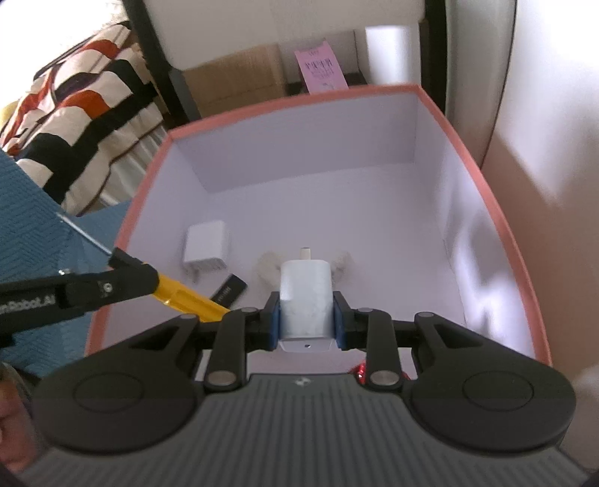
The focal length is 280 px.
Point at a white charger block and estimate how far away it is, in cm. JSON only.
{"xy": [206, 245], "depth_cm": 29.5}
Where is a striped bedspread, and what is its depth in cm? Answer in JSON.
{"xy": [90, 107], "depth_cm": 54.8}
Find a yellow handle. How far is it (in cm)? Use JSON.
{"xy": [171, 293], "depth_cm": 16.5}
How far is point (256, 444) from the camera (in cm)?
3.8
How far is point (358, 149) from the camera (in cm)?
32.9
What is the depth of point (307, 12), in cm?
21.9
